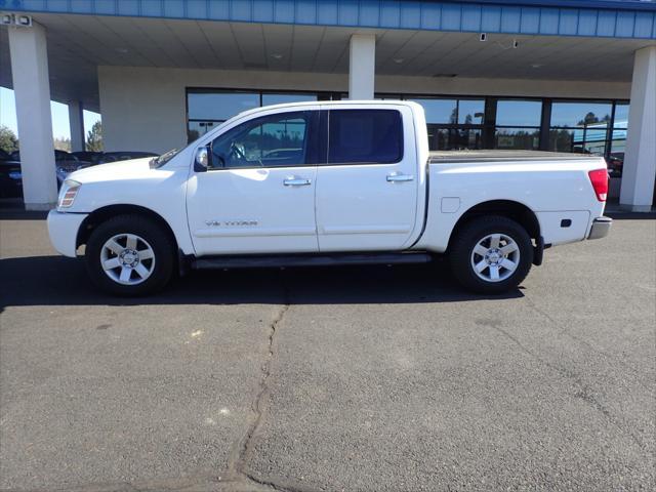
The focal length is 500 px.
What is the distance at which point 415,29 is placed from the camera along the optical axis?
10945 millimetres

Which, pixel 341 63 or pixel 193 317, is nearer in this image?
pixel 193 317

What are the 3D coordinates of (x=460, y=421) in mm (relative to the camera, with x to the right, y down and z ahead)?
(809, 1072, 3047)

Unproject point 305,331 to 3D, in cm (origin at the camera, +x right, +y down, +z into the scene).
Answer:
(-20, 77, 447)

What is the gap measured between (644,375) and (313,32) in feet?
32.9

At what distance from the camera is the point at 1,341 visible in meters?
4.23

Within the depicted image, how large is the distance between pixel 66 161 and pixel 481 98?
13314 millimetres

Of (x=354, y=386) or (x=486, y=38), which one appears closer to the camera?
(x=354, y=386)

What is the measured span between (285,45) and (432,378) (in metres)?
11.0

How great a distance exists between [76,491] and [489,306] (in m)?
4.05

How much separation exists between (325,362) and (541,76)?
51.5 feet

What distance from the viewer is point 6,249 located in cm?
782

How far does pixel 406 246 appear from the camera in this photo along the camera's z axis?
18.1 feet

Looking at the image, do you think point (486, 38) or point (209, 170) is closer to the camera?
point (209, 170)

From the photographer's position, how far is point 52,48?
13.6m

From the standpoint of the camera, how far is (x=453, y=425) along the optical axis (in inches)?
118

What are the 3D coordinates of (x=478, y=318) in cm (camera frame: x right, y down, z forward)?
(146, 70, 486)

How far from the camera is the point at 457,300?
17.7ft

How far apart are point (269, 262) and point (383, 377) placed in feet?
7.00

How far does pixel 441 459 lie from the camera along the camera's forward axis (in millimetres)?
2689

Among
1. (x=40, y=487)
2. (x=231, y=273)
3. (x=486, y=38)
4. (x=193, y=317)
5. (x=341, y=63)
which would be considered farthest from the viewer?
(x=341, y=63)

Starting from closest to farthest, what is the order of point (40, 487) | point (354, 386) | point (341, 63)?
point (40, 487) < point (354, 386) < point (341, 63)

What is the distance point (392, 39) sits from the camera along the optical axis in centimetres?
1184
